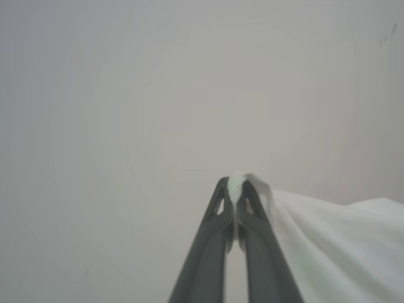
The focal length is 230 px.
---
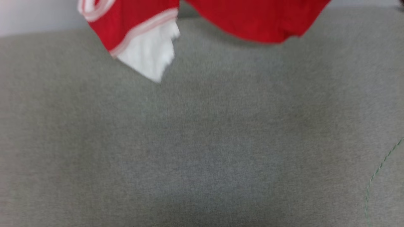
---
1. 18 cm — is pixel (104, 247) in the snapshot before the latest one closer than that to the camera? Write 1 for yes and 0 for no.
0
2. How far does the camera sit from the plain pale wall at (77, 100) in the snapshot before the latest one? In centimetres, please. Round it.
40 cm
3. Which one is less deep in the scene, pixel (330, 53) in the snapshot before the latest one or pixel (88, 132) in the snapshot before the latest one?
pixel (330, 53) in the snapshot before the latest one
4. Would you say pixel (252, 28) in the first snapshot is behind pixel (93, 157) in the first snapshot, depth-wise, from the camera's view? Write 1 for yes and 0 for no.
0
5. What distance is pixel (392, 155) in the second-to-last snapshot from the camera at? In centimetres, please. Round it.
34 cm
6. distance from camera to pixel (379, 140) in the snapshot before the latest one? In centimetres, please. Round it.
34 cm
